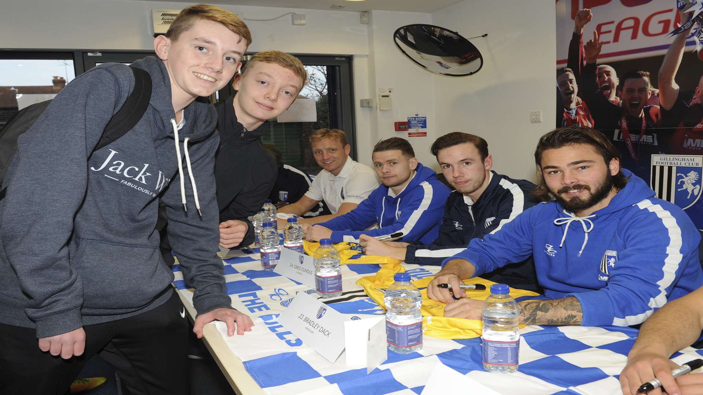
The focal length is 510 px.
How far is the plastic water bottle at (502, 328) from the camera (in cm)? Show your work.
Endpoints: (500, 283), (500, 372)
True size ≈ 19.1 cm
Size in pixels = 372 − 283 = 89 px
Depth = focal length × true size ÷ size in pixels = 510 × 19.1 ÷ 89 = 109.4 cm
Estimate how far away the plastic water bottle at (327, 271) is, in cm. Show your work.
Endpoints: (325, 238), (329, 297)
True size ≈ 19.8 cm
Size in pixels = √((329 − 325)² + (297 − 238)²) = 59 px
Depth = focal length × true size ÷ size in pixels = 510 × 19.8 ÷ 59 = 171.2 cm
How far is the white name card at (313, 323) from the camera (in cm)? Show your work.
Endpoints: (286, 307), (344, 348)
True size ≈ 18.0 cm
Size in pixels = √((344 − 286)² + (348 − 307)²) = 71 px
Depth = focal length × true size ÷ size in pixels = 510 × 18.0 ÷ 71 = 129.3 cm
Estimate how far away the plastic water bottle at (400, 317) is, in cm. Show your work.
Endpoints: (402, 272), (404, 353)
True size ≈ 19.3 cm
Size in pixels = √((404 − 402)² + (353 − 272)²) = 81 px
Depth = focal length × true size ÷ size in pixels = 510 × 19.3 ÷ 81 = 121.5 cm
